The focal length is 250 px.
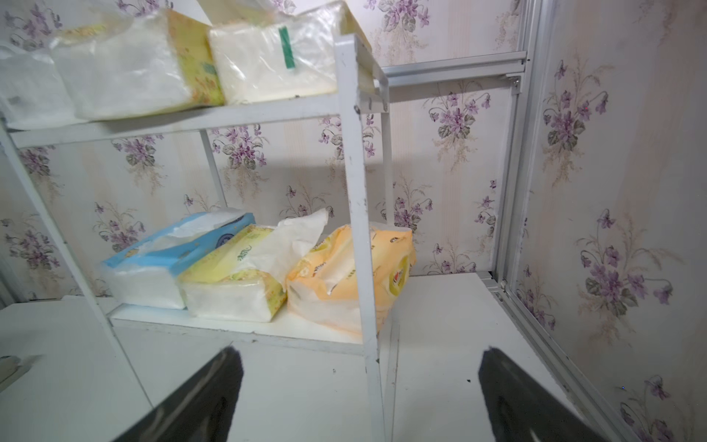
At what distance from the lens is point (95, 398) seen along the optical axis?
359 mm

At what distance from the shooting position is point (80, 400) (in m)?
0.359

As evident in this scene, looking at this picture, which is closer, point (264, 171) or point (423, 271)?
point (264, 171)

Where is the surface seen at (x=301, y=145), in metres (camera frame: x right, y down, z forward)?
(-0.115, -0.145, 0.520)

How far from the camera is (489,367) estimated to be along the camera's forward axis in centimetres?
9.0

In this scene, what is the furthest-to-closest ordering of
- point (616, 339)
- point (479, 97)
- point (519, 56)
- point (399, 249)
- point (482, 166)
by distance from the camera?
point (482, 166)
point (479, 97)
point (519, 56)
point (616, 339)
point (399, 249)

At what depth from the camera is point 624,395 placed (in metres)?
0.323

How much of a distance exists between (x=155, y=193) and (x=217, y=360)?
629 millimetres

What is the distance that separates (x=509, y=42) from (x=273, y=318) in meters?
0.576

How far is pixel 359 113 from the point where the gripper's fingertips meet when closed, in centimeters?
11.4

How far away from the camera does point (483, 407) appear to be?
0.304m

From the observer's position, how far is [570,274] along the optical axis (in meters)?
0.402

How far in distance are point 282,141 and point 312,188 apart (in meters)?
0.108

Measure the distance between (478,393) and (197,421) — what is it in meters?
0.357

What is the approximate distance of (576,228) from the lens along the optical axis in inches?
15.13

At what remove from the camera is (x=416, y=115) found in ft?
1.628

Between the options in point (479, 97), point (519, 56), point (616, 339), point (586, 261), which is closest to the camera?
point (616, 339)

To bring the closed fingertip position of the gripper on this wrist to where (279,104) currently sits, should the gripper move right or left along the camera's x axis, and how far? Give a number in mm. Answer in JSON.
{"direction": "left", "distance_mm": 46}

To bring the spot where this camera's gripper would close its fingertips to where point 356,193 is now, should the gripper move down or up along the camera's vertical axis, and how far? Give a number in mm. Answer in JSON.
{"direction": "up", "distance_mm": 66}

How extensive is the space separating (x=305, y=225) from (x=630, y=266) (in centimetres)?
40.8

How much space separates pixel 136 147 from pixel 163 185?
85mm

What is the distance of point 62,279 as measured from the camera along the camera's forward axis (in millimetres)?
620

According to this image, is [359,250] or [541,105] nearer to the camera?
[359,250]

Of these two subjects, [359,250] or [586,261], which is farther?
[586,261]

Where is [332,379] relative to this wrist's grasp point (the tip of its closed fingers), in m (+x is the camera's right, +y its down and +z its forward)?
(-0.035, 0.162, 0.259)

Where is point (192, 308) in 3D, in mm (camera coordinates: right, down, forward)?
(-161, 81, 243)

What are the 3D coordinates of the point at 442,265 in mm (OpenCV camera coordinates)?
(210, 103, 607)
